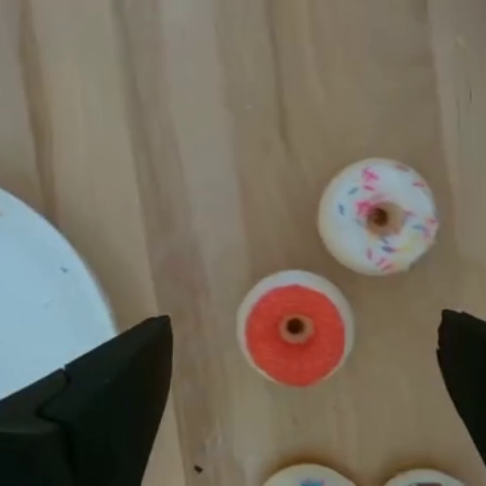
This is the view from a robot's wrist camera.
Query: Counting items across the picture from one side, which side, right or left, should you count from for the tiny red donut at 296,328 to be counted before the tiny pale pink sprinkled donut at 378,218? Return JSON.
Result: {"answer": "left"}
Query: In this photo, which way should my eyes move to go from the tiny red donut at 296,328 to the tiny pale pink sprinkled donut at 378,218, right or left? Return JSON.
Result: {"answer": "right"}
